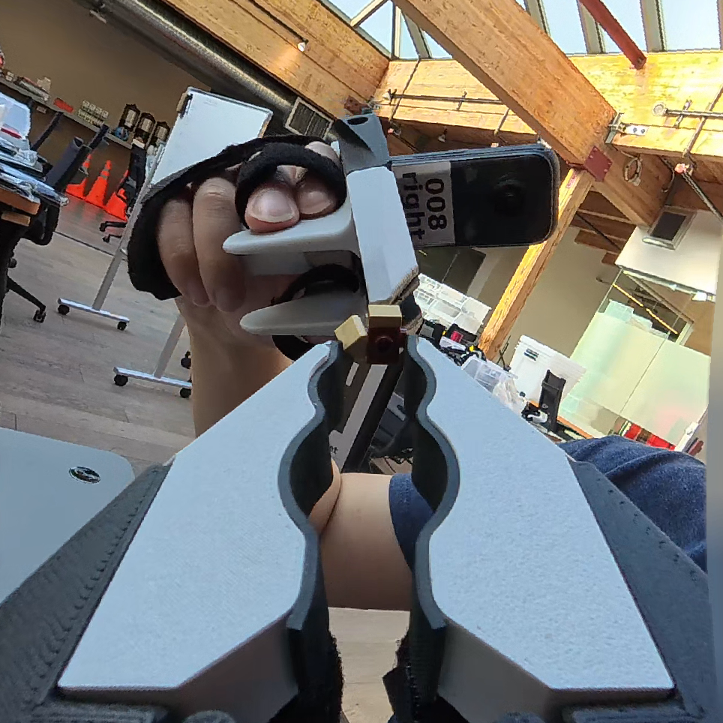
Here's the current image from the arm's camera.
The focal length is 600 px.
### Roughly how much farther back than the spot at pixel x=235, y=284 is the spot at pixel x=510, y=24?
approximately 484.1cm

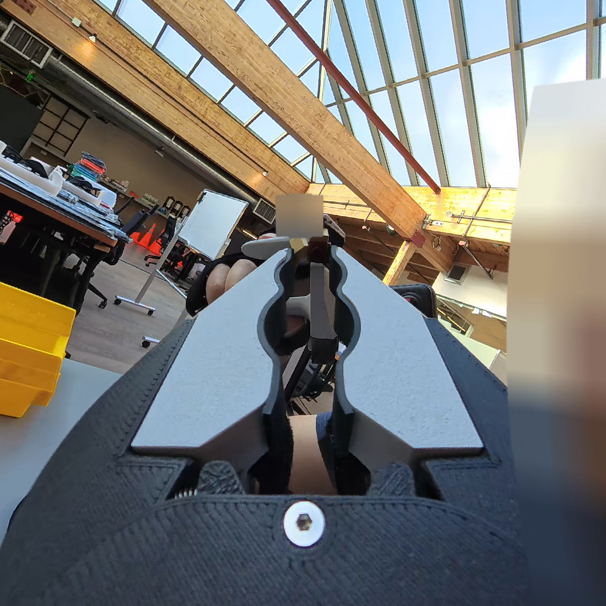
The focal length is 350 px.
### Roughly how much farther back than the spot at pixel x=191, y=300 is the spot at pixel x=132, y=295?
approximately 401.6cm

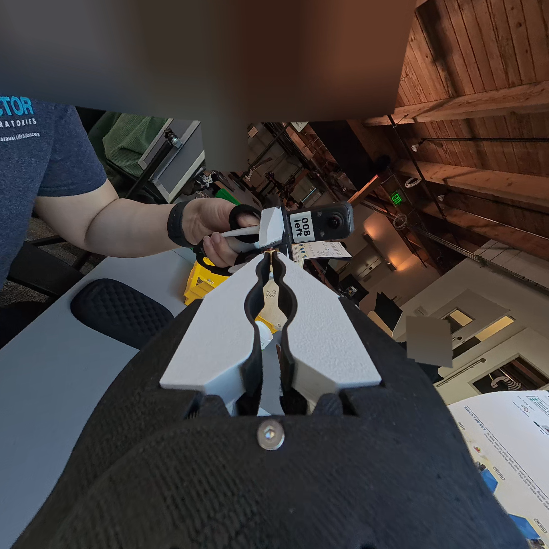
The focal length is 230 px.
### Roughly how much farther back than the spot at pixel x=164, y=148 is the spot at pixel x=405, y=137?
approximately 371.7cm

